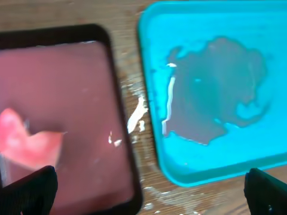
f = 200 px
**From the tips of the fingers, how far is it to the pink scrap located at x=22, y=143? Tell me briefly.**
The pink scrap located at x=22, y=143 sits 21.6 cm from the gripper's fingertips.

